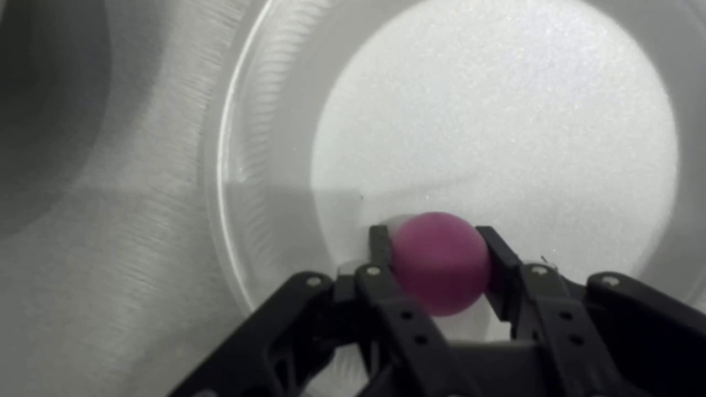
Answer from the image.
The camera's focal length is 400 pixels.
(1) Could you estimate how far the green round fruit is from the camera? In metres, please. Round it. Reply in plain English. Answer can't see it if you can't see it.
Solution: can't see it
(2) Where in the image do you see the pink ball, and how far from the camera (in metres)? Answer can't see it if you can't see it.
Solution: <439, 270>, 0.14 m
